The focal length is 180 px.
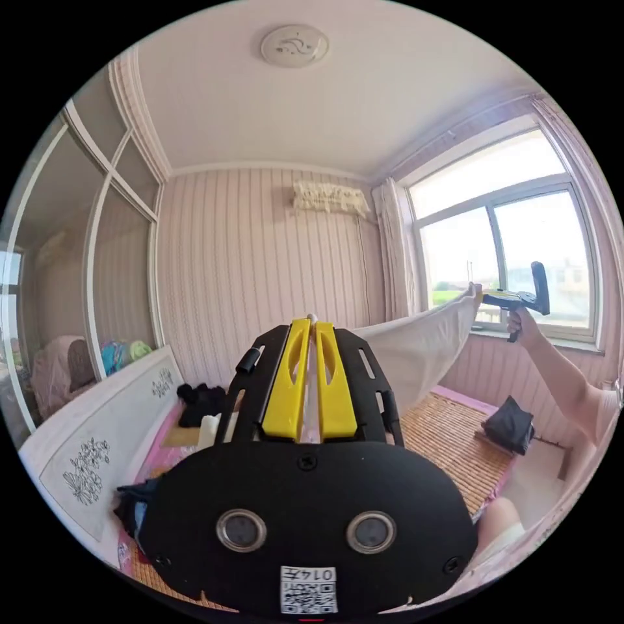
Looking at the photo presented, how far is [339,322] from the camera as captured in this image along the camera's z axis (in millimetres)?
1935

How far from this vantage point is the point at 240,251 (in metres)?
1.458

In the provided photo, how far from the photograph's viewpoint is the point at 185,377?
1.356m
